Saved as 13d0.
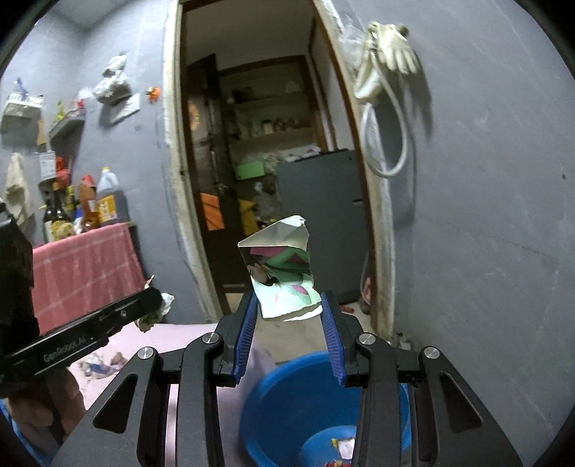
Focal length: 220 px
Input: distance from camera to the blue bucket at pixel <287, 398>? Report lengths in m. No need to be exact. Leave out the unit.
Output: 0.34
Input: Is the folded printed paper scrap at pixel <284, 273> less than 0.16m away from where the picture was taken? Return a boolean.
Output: True
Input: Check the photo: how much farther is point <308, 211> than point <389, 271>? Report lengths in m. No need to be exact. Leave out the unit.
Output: 0.32
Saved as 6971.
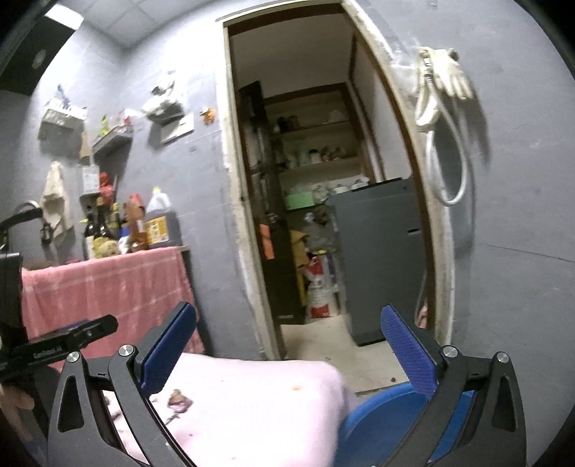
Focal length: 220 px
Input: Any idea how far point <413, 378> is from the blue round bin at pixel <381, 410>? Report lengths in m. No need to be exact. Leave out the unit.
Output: 0.34
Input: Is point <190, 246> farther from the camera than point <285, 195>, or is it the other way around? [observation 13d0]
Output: point <285, 195>
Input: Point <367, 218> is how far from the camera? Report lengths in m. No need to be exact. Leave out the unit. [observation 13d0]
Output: 0.85
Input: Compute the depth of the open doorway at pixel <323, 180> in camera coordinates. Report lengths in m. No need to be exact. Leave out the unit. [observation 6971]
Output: 1.95
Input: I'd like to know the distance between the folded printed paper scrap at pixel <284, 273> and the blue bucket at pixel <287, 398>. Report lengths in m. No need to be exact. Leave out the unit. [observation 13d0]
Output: 0.36
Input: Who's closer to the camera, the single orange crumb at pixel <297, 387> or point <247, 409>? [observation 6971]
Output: point <247, 409>
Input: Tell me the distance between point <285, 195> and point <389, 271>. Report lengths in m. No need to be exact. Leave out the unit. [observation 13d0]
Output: 0.60
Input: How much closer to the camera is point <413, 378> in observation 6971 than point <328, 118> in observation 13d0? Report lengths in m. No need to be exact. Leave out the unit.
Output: 1.61
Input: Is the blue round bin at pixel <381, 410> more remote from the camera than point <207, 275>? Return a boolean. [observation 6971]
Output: False
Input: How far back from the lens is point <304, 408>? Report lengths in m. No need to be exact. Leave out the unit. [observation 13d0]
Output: 0.37
